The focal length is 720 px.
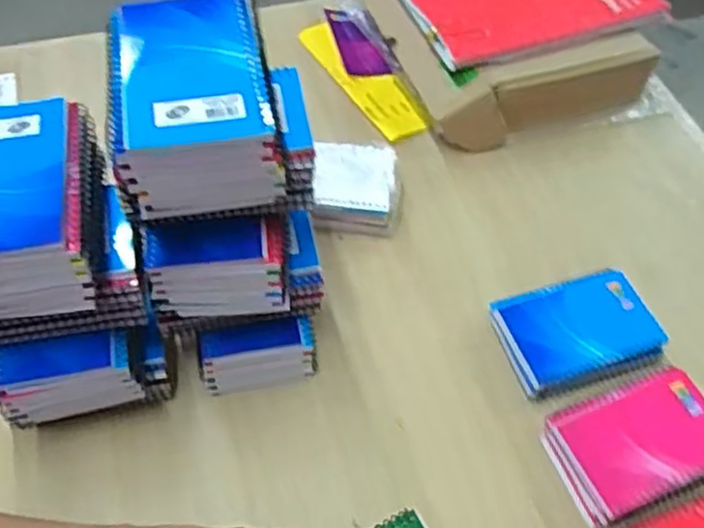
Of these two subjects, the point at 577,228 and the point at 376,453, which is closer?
the point at 376,453

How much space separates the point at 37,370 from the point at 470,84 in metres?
0.523

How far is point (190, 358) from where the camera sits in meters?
0.653

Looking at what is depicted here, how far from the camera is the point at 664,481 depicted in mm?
565

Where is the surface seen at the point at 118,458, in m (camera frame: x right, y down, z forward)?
(-0.197, 0.165, 0.608)

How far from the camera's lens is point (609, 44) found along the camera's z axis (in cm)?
82.9

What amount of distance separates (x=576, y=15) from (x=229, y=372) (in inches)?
23.11

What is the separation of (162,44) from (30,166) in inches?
4.55

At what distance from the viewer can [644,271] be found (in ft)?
2.376

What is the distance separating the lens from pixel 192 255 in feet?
1.611

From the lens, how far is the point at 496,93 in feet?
2.543

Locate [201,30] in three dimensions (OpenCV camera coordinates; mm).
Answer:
(-95, -147, 452)

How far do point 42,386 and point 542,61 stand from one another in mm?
603

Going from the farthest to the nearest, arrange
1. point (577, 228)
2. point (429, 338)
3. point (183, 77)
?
point (577, 228), point (429, 338), point (183, 77)

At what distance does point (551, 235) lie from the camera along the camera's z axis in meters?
0.742

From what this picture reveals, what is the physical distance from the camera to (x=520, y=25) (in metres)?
0.821

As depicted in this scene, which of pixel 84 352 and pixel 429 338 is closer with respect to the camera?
pixel 84 352

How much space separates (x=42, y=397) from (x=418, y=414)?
0.992 ft

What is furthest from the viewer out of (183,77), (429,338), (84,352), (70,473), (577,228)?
(577,228)

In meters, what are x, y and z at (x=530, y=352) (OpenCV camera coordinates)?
(0.155, 0.077, 0.621)

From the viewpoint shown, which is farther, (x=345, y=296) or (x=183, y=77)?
(x=345, y=296)

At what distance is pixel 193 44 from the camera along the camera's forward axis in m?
0.444

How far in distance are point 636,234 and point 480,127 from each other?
0.203 m
